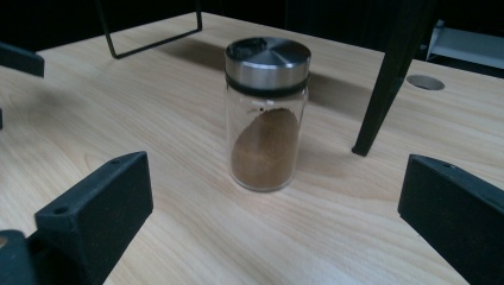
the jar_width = 1.8 inches
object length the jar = 3.8 inches
